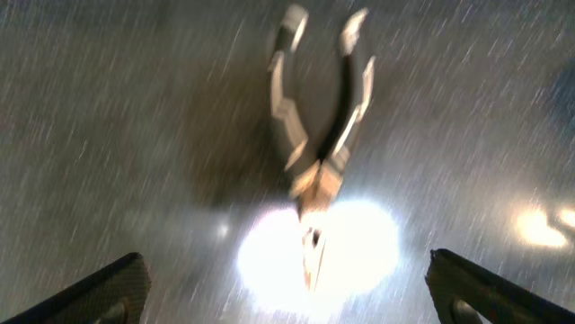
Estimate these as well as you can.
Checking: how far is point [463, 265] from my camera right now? The z-distance from the camera to point [463, 265] is 7.9 cm.
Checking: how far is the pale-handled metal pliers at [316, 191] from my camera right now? The z-distance from the camera to the pale-handled metal pliers at [316, 191] is 16.8 cm.
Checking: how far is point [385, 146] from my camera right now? The z-distance from the camera to point [385, 146] is 17.9 cm.
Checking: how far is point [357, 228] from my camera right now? The z-distance from the camera to point [357, 228] is 18.4 cm.
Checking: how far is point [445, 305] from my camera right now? The z-distance from the camera to point [445, 305] is 8.4 cm.
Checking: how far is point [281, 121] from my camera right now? The z-distance from the camera to point [281, 121] is 16.1 cm.
